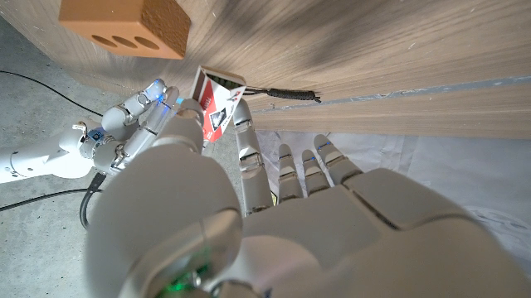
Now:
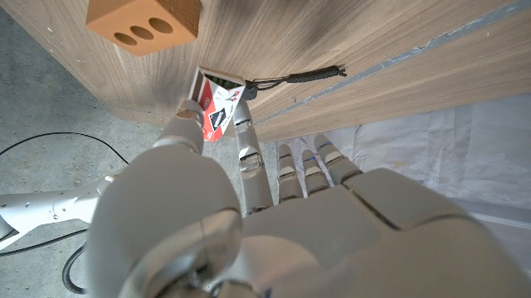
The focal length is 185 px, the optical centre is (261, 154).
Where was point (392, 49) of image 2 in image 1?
[360, 91]
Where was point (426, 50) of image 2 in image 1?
[386, 97]
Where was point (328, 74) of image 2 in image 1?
[305, 97]
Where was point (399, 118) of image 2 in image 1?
[362, 134]
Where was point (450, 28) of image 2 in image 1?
[405, 89]
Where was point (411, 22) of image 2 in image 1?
[376, 79]
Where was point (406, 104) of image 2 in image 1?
[368, 126]
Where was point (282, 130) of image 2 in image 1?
[259, 123]
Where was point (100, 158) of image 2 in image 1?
[55, 125]
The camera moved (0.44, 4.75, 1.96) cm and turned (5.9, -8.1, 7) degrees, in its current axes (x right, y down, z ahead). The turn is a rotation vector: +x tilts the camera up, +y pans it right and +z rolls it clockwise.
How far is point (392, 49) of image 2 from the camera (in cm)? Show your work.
Same point in image 1: (360, 91)
Lens distortion: small, but non-square pixels can throw off triangulation
Depth by eye ≈ 23.9 cm
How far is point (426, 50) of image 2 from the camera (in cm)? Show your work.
Same point in image 1: (386, 97)
Lens distortion: small, but non-square pixels can throw off triangulation
Depth by eye ≈ 23.5 cm
